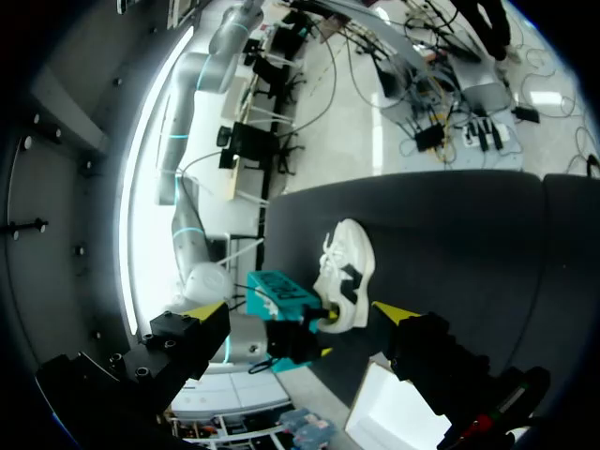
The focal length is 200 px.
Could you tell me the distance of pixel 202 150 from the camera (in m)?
2.836

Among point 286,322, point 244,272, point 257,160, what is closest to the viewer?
point 286,322

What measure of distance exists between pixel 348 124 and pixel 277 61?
258.6 centimetres

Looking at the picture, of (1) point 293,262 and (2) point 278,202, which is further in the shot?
(2) point 278,202

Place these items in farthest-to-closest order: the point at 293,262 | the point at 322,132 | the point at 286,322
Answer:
1. the point at 322,132
2. the point at 293,262
3. the point at 286,322

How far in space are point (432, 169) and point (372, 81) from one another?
1.145m

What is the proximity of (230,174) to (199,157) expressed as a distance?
2.094 feet

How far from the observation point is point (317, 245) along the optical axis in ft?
2.232

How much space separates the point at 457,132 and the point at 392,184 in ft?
2.569

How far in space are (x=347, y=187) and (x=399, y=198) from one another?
18.9 cm

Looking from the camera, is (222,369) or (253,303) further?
(222,369)

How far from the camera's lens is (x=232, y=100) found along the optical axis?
293.4 centimetres

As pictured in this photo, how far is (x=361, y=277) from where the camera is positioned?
449mm

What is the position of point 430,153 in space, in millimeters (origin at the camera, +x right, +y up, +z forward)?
(746, 448, 905)

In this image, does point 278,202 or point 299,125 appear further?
point 299,125

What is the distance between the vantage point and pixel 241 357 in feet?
0.922

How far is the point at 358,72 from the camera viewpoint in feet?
4.996

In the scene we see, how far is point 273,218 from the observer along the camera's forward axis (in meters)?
1.068

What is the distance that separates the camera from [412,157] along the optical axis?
102.5 cm

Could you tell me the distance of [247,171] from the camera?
3.192 meters

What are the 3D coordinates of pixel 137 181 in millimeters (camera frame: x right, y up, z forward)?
(-2690, 808, 2338)

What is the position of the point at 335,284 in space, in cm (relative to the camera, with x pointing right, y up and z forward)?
(7.8, -12.5, 44.5)

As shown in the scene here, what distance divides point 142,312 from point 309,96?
15.138 ft
